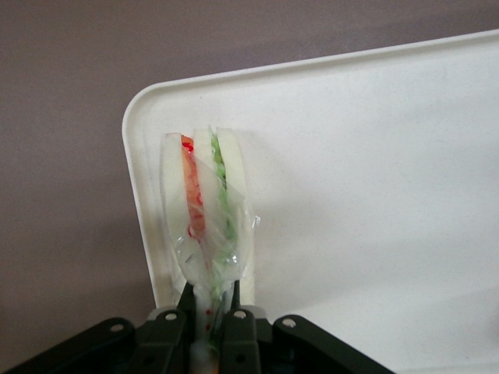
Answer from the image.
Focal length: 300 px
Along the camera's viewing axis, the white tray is 22.1 cm out.
